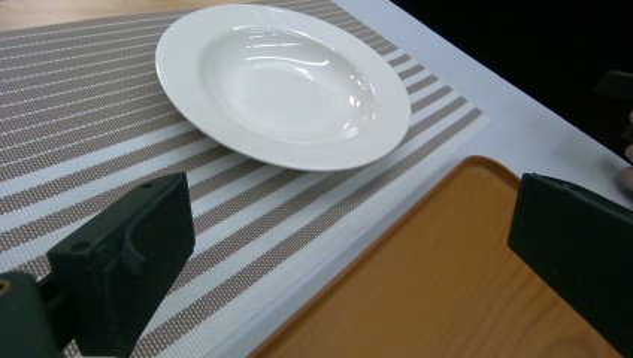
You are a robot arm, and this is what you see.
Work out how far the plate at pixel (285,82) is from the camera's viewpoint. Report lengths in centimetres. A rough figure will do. 31 cm, roughly.
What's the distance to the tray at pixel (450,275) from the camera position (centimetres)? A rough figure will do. I'd estimate 23 cm.
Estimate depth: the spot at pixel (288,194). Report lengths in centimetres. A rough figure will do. Its depth is about 24 cm.
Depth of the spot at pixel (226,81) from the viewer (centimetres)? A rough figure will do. Approximately 28 cm.
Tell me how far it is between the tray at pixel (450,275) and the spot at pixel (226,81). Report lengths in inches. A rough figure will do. I get 9 in.
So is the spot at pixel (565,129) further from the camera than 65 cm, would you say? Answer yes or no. no
